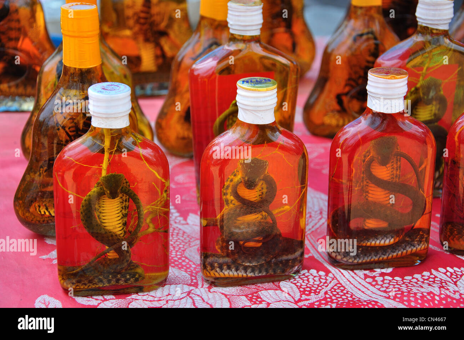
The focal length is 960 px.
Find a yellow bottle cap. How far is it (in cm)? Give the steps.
Position in the image: (80, 35)
Endpoints: (78, 2), (83, 67)
Size in the image = sqrt((83 - 78)**2 + (67 - 2)**2) = 65 px
Physical size ~ 5.3 cm
Distance from the camera = focal length * physical size / size in the image = 960 * 5.3 / 65 = 78.3 cm
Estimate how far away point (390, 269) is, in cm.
80.6
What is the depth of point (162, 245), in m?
0.770
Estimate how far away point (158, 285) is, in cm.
77.8
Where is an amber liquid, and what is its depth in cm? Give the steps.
Position in the image: (262, 210)
Endpoints: (245, 283), (263, 124)
Size in the image = sqrt((263 - 245)**2 + (283 - 124)**2) = 160 px
Physical size ~ 12.8 cm
Distance from the camera = focal length * physical size / size in the image = 960 * 12.8 / 160 = 76.8 cm
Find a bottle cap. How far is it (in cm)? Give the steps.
Position in the image: (256, 100)
Endpoints: (256, 77), (257, 123)
Size in the image = sqrt((257 - 256)**2 + (123 - 77)**2) = 46 px
Physical size ~ 3.6 cm
Distance from the camera = focal length * physical size / size in the image = 960 * 3.6 / 46 = 75.1 cm
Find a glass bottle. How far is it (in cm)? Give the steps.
Position in the image: (60, 116)
Endpoints: (30, 229), (91, 4)
Size in the image = sqrt((91 - 30)**2 + (229 - 4)**2) = 233 px
Physical size ~ 19.8 cm
Distance from the camera = focal length * physical size / size in the image = 960 * 19.8 / 233 = 81.6 cm
